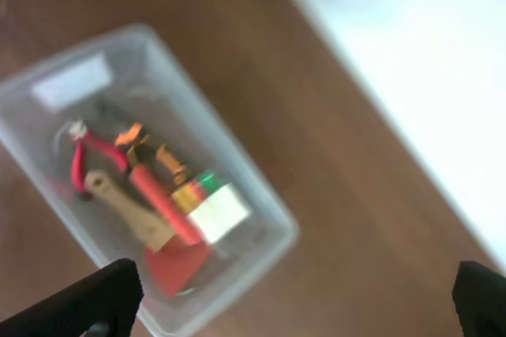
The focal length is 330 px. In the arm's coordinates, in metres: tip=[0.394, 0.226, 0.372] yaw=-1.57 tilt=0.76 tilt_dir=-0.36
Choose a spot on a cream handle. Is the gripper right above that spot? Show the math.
Cream handle: at (151, 231)
Spot straight below the gripper: (202, 252)
Error right in the image ≈ -0.067 m
Error up in the image ≈ 0.026 m
Image right, in the arm's axes = (cos(yaw), sin(yaw)) = (cos(-1.57), sin(-1.57)) = (0.001, -1.000)
Image up, in the arm's axes = (-sin(yaw), cos(yaw)) = (1.000, 0.001)
Move = error right × image right + error up × image up = -0.067 × (0.001, -1.000) + 0.026 × (1.000, 0.001) = (0.026, 0.067) m
Target = tip + move = (0.394, 0.226) + (0.026, 0.067) = (0.420, 0.293) m
Distance to move = √(0.026² + 0.067²) = 0.072 m
Lined up (within 0.02 m)? 0.072 ≥ 0.02, so no
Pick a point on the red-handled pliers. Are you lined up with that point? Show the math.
Red-handled pliers: at (84, 138)
Spot straight below the gripper: (202, 252)
Error right in the image ≈ -0.164 m
Error up in the image ≈ 0.144 m
Image right, in the arm's axes = (cos(yaw), sin(yaw)) = (cos(-1.57), sin(-1.57)) = (0.001, -1.000)
Image up, in the arm's axes = (-sin(yaw), cos(yaw)) = (1.000, 0.001)
Move = error right × image right + error up × image up = -0.164 × (0.001, -1.000) + 0.144 × (1.000, 0.001) = (0.144, 0.164) m
Target = tip + move = (0.394, 0.226) + (0.144, 0.164) = (0.538, 0.390) m
Distance to move = √(0.144² + 0.164²) = 0.218 m
Lined up (within 0.02 m)? 0.218 ≥ 0.02, so no
